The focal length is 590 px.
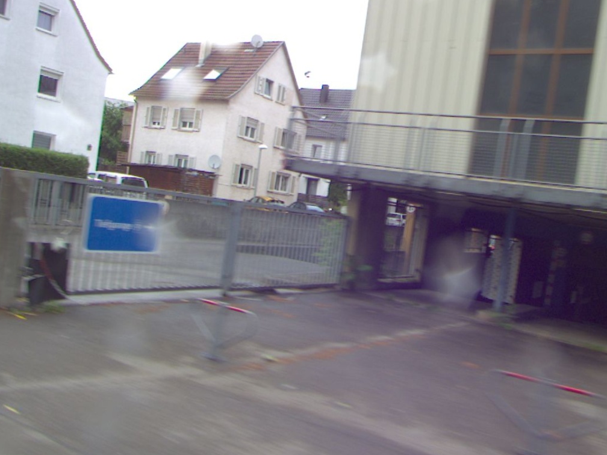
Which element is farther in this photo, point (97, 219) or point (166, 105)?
point (166, 105)

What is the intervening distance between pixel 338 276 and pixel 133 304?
18.0ft

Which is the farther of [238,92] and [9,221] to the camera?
[238,92]

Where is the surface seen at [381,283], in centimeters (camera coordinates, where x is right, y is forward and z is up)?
(188, 1403, -128)

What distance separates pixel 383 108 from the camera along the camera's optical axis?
12327 mm

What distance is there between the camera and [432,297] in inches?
558

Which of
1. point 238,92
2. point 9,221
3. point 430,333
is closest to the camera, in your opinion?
point 9,221

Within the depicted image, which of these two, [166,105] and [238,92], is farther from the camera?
[166,105]

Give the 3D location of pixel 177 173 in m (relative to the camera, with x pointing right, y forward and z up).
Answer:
(-7.48, 36.29, 3.14)

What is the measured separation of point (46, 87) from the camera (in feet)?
103

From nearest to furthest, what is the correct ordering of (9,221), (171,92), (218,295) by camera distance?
(9,221) < (218,295) < (171,92)

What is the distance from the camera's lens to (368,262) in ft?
43.9

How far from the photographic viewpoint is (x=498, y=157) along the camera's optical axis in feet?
34.2

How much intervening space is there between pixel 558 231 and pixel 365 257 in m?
6.48

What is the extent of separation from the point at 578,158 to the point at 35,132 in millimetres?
25363

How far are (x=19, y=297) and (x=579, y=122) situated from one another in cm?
826

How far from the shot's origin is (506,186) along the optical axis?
32.2 ft

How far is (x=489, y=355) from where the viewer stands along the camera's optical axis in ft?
25.5

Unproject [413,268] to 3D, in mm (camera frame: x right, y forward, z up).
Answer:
(2981, 15834, -1054)

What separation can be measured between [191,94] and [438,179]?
1147 inches

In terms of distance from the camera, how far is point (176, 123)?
37703 mm

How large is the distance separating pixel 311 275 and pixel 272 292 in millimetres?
1435

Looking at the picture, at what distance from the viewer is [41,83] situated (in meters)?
31.1
